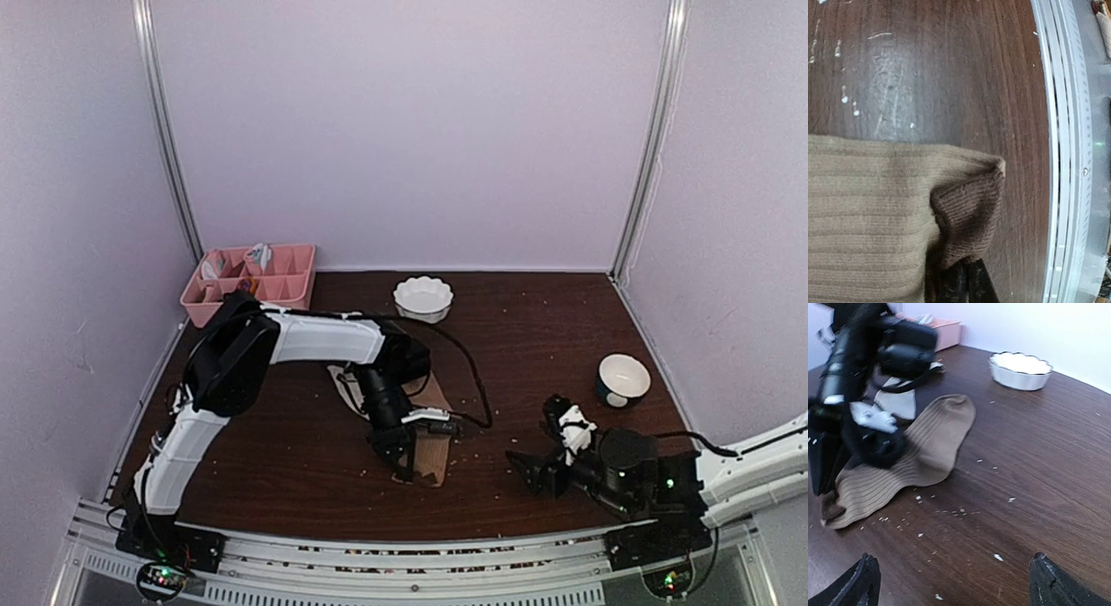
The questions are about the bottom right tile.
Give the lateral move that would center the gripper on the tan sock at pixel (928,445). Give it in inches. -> That's 1.2 inches to the left.
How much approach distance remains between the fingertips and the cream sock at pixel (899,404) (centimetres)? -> 28.8 centimetres forward.
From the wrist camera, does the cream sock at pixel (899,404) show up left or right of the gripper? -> Confirmed: left.
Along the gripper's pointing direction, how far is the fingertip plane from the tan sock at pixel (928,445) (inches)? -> The tan sock at pixel (928,445) is 7.8 inches ahead.
